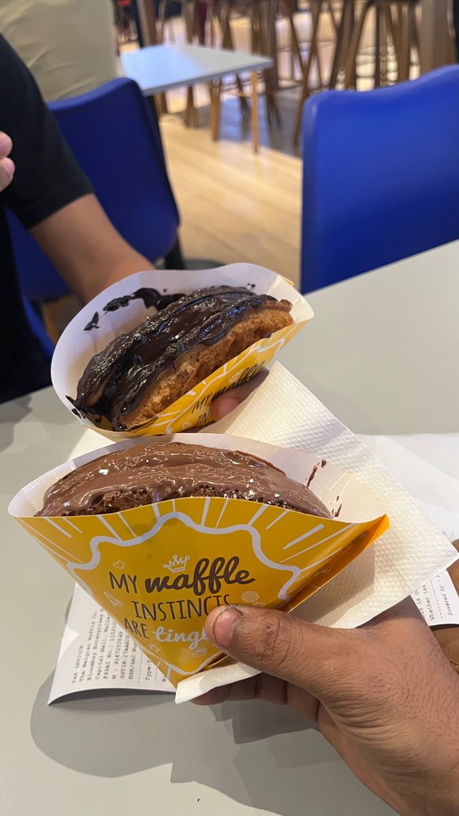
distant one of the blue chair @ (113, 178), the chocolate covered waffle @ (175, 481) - The blue chair.
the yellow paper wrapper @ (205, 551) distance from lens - 16.9 inches.
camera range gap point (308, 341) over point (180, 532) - 14.4 inches.
